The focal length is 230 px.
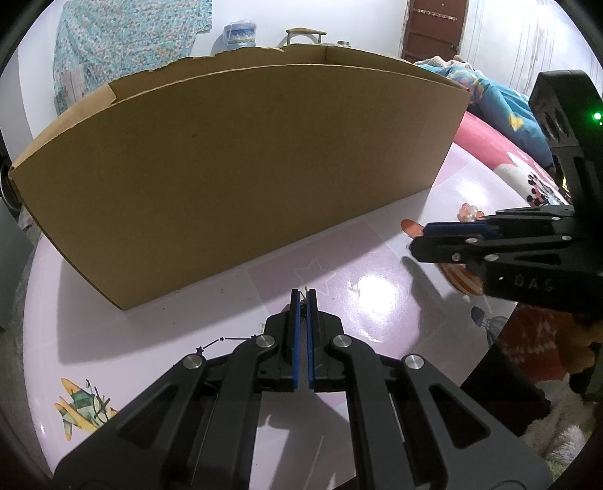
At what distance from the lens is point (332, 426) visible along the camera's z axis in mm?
84

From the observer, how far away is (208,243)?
112 mm

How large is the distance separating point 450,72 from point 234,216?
73.8 cm

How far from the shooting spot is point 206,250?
0.12 m

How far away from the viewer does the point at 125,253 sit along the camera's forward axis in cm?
8.4

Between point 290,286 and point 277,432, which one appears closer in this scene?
point 277,432

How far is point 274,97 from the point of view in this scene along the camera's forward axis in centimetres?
7.2

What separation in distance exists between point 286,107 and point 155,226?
0.239 ft

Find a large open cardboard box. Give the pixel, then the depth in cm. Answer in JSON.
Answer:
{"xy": [241, 170], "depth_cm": 9.0}

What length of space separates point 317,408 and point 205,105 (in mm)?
135

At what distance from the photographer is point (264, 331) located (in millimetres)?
90

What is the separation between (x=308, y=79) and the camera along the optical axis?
2.82 inches

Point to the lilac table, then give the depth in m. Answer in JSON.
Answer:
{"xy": [181, 332], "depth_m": 0.109}

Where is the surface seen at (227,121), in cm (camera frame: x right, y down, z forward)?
(-2.6, -4.1, 7.0)

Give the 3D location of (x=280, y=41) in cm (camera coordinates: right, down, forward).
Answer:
(-19.9, -175.0, 148.0)

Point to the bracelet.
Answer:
[469, 211]

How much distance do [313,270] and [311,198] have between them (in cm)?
4.5

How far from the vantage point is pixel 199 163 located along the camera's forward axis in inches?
3.03

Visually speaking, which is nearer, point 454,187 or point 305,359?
point 305,359

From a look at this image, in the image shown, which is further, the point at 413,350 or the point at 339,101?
the point at 413,350
